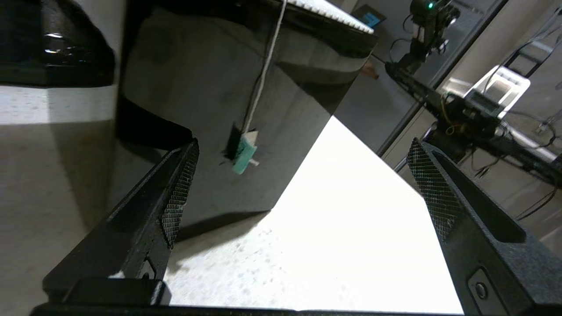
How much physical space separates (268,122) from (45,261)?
0.14m

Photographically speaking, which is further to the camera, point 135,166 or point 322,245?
point 322,245

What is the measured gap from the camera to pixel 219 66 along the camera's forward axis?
10.9cm

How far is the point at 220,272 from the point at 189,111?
0.11m

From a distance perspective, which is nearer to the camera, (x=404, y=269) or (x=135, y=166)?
(x=135, y=166)

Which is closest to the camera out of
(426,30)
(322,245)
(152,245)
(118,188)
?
(152,245)

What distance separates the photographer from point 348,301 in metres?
0.21

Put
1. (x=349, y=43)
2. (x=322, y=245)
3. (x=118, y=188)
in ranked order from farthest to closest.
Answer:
(x=322, y=245) > (x=349, y=43) > (x=118, y=188)

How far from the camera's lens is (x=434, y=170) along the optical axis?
4.02 inches

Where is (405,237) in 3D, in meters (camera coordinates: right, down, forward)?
(0.128, 0.081, 0.295)

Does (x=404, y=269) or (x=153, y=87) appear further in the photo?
(x=404, y=269)

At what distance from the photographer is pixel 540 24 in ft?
3.94

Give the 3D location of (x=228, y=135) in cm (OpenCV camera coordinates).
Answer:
(-2.6, -1.2, 14.0)

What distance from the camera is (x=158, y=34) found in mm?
87

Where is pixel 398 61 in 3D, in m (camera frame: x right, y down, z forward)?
(0.505, -0.432, 1.243)

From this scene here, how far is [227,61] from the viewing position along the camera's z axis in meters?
0.11

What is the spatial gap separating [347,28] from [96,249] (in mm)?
137

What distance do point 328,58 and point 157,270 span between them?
123 millimetres

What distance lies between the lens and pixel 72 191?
178 millimetres

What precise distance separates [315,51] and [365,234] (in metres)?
0.20

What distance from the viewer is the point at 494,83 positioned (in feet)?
3.22

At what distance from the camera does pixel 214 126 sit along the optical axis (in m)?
0.13

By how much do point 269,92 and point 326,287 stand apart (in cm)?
15.0
